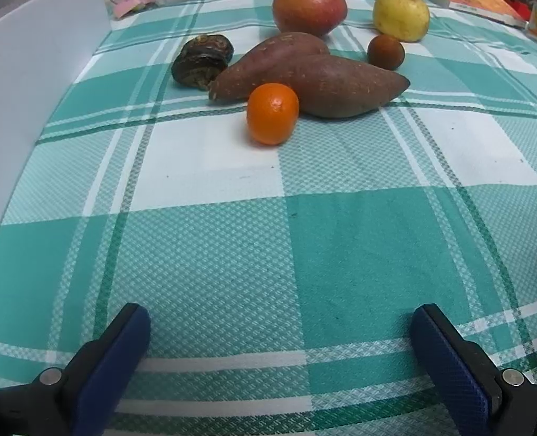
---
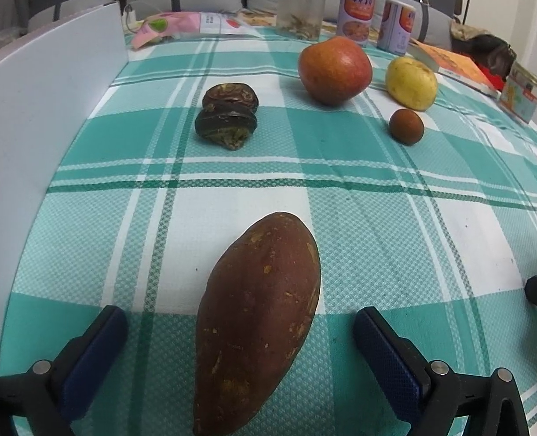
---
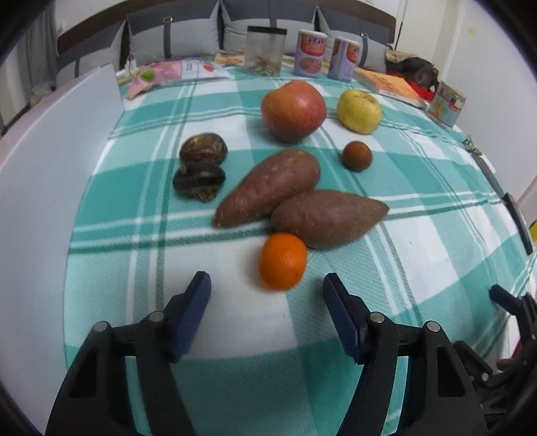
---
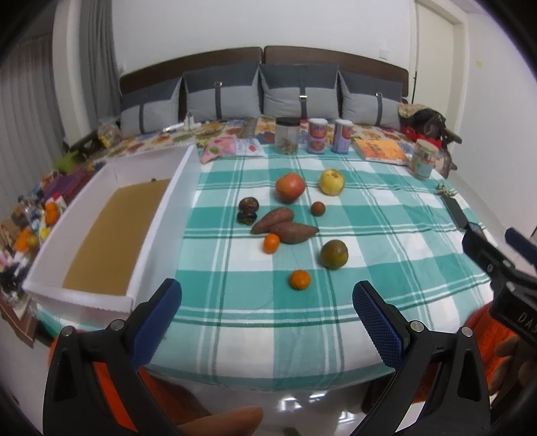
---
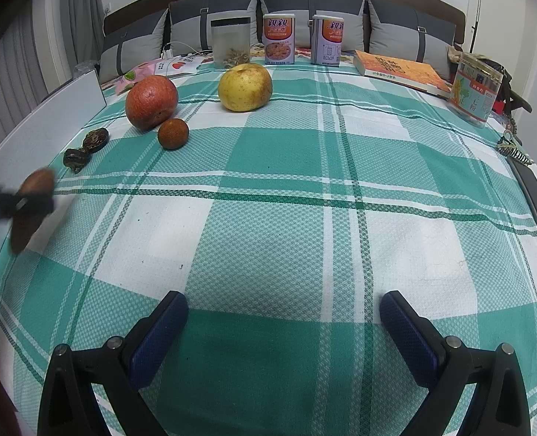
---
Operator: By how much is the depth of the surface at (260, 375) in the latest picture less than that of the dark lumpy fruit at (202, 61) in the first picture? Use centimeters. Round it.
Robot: 12 cm
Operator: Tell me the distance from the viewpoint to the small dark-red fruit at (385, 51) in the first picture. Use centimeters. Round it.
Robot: 22 cm
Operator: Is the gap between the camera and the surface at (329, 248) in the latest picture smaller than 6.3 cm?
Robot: Nope
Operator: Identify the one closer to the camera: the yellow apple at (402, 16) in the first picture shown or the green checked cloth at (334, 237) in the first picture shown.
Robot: The green checked cloth
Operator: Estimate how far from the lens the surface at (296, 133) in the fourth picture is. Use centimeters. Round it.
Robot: 63 cm
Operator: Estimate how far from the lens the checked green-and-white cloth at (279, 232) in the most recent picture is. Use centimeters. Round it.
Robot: 13 cm
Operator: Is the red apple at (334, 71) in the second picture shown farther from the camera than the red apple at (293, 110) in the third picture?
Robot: Yep
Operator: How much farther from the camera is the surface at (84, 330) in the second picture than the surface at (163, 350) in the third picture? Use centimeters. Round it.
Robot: 4 cm
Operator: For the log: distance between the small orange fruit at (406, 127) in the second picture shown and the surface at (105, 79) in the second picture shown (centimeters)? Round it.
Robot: 31 cm
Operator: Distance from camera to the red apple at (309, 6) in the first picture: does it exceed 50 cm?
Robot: Nope
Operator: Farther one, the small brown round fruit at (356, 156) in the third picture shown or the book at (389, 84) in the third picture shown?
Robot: The book
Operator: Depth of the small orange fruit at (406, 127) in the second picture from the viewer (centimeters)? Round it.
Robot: 19 cm
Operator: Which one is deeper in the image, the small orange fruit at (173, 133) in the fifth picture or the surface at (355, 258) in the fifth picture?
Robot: The small orange fruit at (173, 133) in the fifth picture
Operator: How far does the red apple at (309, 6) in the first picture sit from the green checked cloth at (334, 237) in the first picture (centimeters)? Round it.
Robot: 20 cm
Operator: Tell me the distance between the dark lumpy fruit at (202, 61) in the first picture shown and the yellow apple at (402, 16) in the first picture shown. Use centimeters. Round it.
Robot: 21 cm
